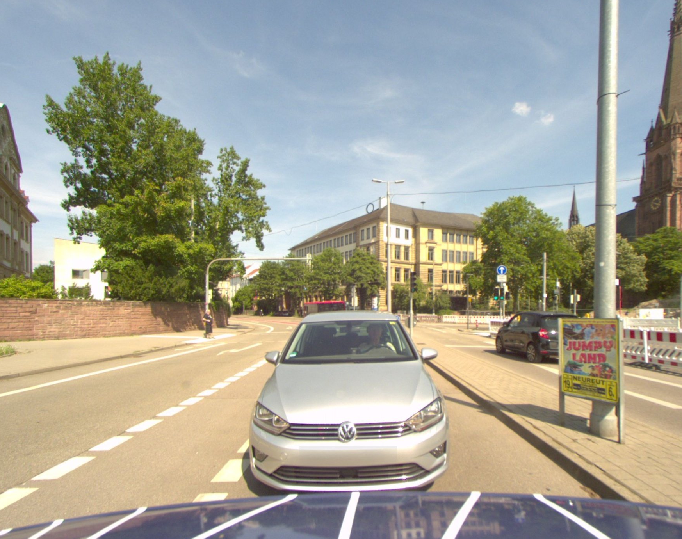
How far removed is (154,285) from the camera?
79.7ft

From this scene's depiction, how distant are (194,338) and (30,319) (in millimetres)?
8078

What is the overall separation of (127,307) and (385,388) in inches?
979

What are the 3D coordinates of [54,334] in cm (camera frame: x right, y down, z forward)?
(-1560, 364, 1985)

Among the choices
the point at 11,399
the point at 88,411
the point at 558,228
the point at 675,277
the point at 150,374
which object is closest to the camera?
the point at 88,411

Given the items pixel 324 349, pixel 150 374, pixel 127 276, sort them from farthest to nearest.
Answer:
pixel 127 276
pixel 150 374
pixel 324 349

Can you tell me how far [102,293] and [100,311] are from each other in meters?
60.7

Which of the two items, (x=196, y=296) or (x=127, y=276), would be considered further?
(x=196, y=296)

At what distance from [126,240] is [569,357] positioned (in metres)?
29.2

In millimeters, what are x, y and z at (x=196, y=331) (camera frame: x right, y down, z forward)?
(-11837, 5187, 29517)

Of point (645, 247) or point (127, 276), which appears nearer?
point (127, 276)

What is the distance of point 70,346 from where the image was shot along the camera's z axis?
56.1 ft

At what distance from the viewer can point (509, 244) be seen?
55144 millimetres

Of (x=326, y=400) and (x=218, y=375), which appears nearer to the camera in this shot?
(x=326, y=400)

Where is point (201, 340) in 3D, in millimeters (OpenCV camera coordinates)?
(-8565, 4472, 22026)

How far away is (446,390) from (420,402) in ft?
15.2

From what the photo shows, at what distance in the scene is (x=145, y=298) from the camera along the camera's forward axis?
24.6 metres

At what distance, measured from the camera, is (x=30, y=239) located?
56182 millimetres

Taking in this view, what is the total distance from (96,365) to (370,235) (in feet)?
207

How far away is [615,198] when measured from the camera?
359cm

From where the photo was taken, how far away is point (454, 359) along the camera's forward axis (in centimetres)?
1055

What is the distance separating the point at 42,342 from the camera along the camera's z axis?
19.1 m

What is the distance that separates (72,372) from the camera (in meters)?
11.0
